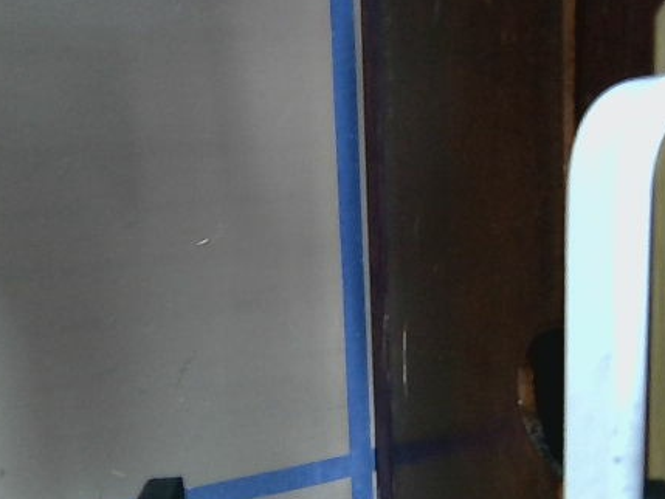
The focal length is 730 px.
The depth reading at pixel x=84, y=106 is 25.1 cm.
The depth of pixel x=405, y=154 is 26.4 cm.
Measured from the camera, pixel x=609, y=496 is 13.0 cm away.
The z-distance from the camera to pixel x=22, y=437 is 25.6 cm.
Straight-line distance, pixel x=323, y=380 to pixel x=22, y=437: 11.5 cm.
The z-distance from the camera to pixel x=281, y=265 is 28.5 cm.
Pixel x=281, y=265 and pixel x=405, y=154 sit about 6.6 cm from each other.
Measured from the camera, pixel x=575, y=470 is 13.5 cm away.
